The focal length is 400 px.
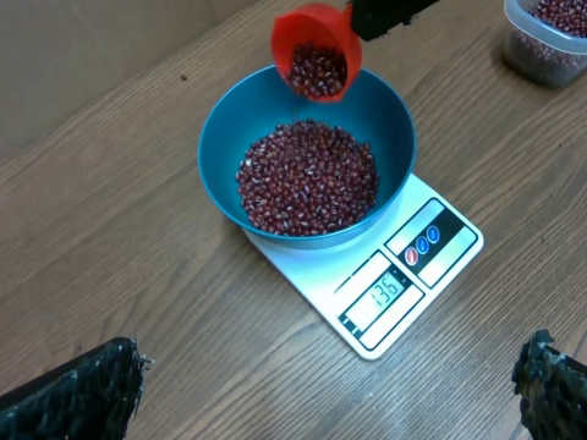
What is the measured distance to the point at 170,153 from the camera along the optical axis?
44.8 centimetres

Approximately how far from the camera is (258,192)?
0.346 meters

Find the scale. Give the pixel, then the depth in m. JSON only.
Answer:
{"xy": [431, 264], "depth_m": 0.331}

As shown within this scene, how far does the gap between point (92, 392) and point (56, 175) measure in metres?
0.440

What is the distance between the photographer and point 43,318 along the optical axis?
385 mm

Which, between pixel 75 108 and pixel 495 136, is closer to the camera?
pixel 495 136

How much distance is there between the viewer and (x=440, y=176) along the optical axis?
38.4 centimetres

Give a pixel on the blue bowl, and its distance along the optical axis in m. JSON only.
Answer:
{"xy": [215, 146], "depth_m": 0.332}

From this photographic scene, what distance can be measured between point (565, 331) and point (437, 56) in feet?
1.073

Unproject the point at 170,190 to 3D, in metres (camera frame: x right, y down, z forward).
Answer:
(-0.126, -0.031, 0.426)

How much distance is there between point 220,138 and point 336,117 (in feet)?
0.363

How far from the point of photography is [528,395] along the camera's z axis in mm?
88

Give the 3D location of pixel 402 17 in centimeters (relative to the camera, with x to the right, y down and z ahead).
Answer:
(5.9, -10.9, 20.8)

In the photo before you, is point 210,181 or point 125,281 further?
point 125,281

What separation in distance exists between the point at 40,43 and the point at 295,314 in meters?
0.377

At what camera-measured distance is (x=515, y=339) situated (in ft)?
1.016

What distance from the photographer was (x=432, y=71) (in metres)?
0.445

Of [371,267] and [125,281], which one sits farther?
[125,281]

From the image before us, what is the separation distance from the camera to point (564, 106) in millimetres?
399
